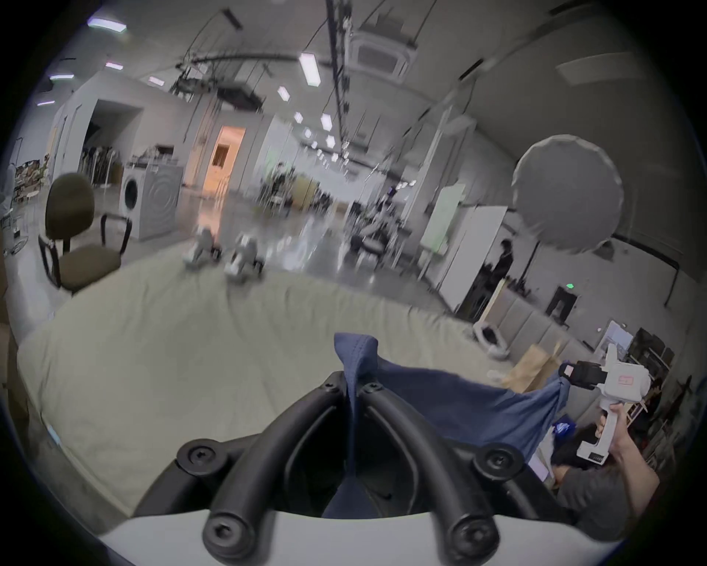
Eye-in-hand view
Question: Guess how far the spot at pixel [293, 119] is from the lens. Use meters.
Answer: 5.563 meters

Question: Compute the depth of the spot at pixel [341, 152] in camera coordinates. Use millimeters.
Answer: 6345 millimeters

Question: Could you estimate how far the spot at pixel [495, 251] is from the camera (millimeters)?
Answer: 4397 millimeters

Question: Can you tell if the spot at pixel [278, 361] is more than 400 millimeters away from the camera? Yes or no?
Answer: yes

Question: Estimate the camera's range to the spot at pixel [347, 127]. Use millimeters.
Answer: 6004 millimeters

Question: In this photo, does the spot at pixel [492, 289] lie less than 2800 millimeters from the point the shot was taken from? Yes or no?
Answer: no

